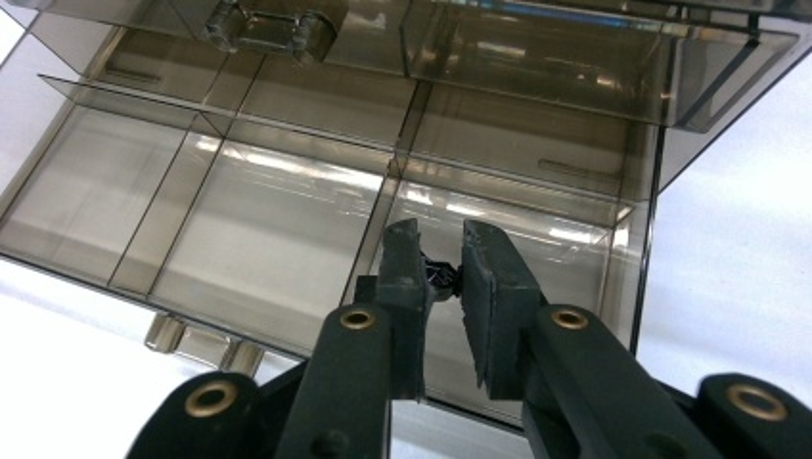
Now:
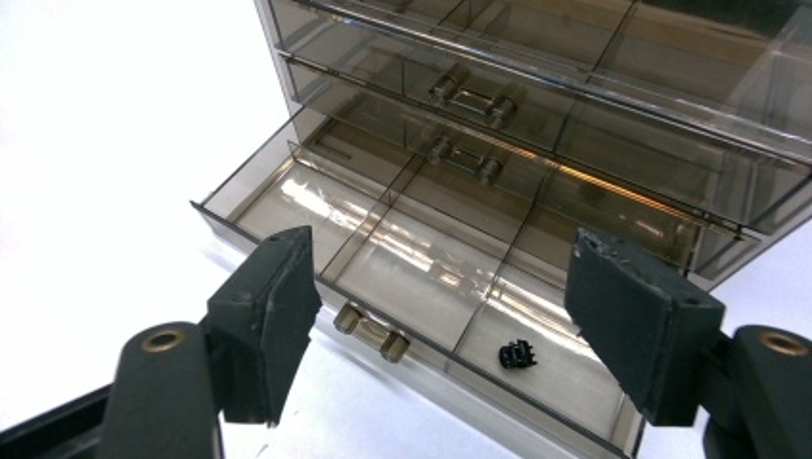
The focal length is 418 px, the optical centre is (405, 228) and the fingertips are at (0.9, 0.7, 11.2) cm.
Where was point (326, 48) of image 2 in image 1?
out of view
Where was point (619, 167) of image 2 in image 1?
out of view
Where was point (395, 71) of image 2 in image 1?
out of view
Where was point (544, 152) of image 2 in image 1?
out of view
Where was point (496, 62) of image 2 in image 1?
out of view
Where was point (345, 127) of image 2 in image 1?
[146, 35]
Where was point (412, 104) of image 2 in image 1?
out of view
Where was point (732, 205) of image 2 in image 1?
out of view
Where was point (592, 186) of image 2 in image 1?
[482, 23]
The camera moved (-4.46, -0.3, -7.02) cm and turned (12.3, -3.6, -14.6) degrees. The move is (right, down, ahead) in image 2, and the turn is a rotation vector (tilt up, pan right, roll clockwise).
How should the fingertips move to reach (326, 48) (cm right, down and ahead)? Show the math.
Same point in image 1: out of view, so can't triangulate
Estimated depth ~ 19.4 cm
Right of the camera = (x - centre x) * depth / focal length = (326 - 405) * 19.4 / 418 = -3.7 cm
Down from the camera = (y - centre y) * depth / focal length = (48 - 228) * 19.4 / 418 = -8.4 cm
Offset = (right, down, depth) - fingertips = (-3.7, -8.4, 19.4) - (0.9, 0.7, 11.2) = (-4.6, -9.1, 8.2) cm
If I closed now, would that point be between the fingertips? no
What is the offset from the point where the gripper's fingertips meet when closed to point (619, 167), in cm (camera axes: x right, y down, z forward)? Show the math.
Same point in image 1: out of view, so can't triangulate
Estimated depth ~ 15.5 cm
Right of the camera = (x - centre x) * depth / focal length = (619 - 405) * 15.5 / 418 = 7.9 cm
Down from the camera = (y - centre y) * depth / focal length = (167 - 228) * 15.5 / 418 = -2.3 cm
Offset = (right, down, depth) - fingertips = (7.9, -2.3, 15.5) - (0.9, 0.7, 11.2) = (7.0, -3.0, 4.3) cm
If I closed now, would that point be between the fingertips? no
